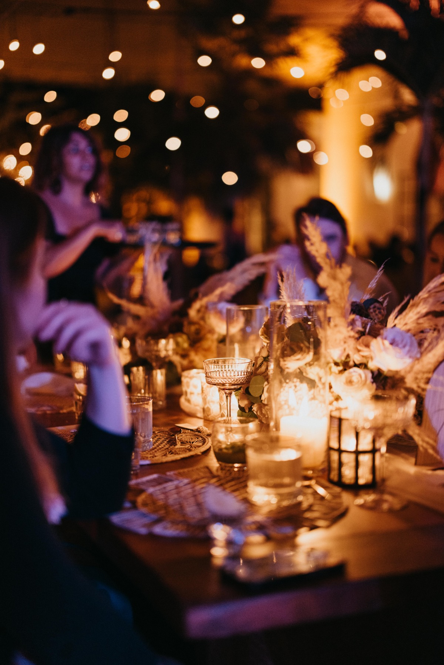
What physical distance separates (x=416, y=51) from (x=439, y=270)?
5.86 ft

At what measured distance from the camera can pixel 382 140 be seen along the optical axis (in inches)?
182

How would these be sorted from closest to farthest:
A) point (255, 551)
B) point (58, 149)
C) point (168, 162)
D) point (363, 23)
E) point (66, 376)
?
1. point (255, 551)
2. point (66, 376)
3. point (58, 149)
4. point (363, 23)
5. point (168, 162)

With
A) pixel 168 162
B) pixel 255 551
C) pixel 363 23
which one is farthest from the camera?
pixel 168 162

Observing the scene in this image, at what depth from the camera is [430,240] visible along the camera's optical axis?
239 cm

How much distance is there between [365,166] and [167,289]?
654cm

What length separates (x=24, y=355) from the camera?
2.13 metres

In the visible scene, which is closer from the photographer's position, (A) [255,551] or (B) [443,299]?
(A) [255,551]

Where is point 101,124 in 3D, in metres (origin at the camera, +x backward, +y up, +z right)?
(-6.20, 2.06, -1.19)

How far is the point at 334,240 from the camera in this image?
2504mm

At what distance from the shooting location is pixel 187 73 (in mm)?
6801

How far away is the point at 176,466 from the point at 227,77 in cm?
558

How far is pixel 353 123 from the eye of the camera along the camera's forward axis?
798cm

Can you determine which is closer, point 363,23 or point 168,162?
point 363,23

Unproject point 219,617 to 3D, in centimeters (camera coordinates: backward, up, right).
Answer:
(-69, -31, 0)

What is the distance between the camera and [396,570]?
77cm

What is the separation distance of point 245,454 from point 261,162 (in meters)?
5.83

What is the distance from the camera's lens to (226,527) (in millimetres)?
881

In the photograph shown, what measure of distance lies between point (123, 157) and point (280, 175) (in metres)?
1.72

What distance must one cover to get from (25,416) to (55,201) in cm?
217

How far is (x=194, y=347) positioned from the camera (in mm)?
1907

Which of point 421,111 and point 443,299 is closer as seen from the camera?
point 443,299

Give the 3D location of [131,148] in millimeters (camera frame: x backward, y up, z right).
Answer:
(-6328, 1860, -913)
